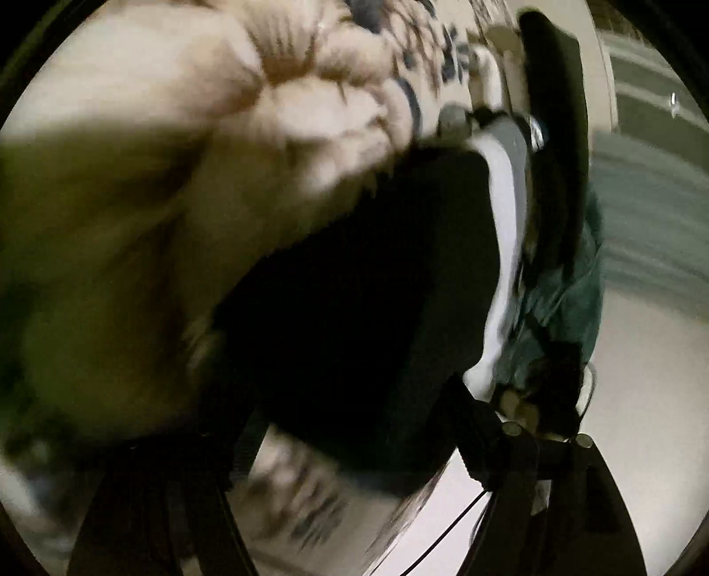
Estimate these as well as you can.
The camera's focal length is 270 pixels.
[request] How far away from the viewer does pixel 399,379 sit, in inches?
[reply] 3.3 in.
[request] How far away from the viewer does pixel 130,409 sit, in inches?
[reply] 2.1 in.
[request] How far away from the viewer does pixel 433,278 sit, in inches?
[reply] 3.3 in.
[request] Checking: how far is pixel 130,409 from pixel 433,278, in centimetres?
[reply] 10.1 cm.
